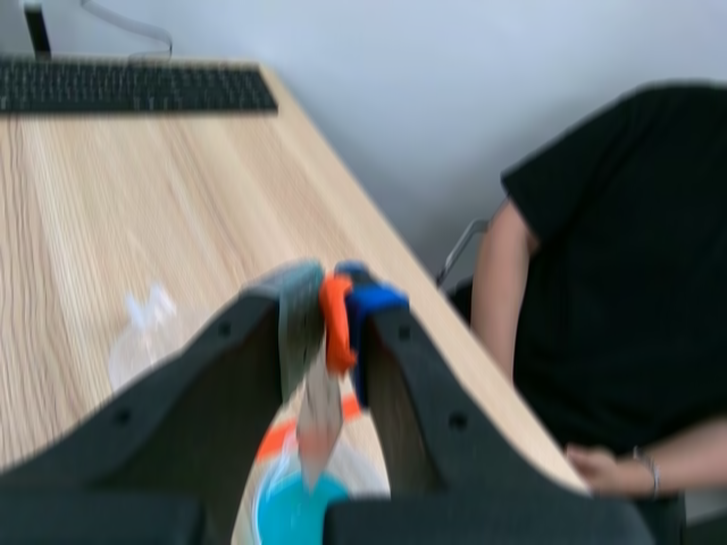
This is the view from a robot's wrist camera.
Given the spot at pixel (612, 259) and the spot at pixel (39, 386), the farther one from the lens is the spot at pixel (612, 259).
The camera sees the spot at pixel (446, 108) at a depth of 81.3 centimetres.
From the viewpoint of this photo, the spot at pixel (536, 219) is 66.4 centimetres away.
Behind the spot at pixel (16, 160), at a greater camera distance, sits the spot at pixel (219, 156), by 10.8 centimetres.
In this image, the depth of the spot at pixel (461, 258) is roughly 94.7 centimetres.
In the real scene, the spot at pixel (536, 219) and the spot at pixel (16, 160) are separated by 67.9 centimetres, point to point.
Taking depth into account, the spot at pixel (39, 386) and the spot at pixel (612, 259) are 65.3 centimetres apart.
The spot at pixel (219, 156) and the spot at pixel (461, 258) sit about 53.8 centimetres from each other.
